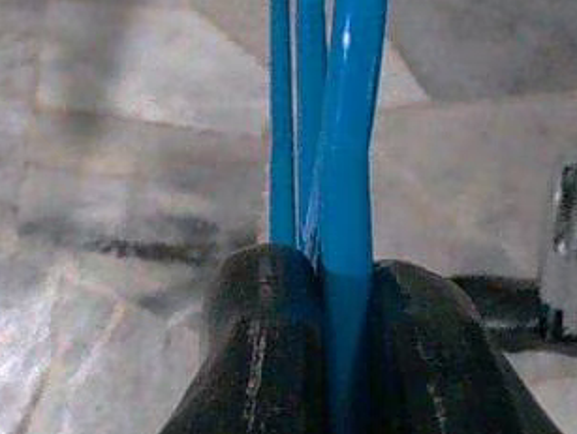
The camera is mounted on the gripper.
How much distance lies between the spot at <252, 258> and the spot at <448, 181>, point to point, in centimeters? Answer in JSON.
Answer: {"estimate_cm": 74.4}
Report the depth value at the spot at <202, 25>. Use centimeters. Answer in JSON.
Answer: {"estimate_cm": 89.3}
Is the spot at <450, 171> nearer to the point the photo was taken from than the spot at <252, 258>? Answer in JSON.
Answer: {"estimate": false}
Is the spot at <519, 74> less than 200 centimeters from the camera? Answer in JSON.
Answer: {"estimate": true}
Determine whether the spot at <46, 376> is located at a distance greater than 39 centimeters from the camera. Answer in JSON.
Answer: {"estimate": true}
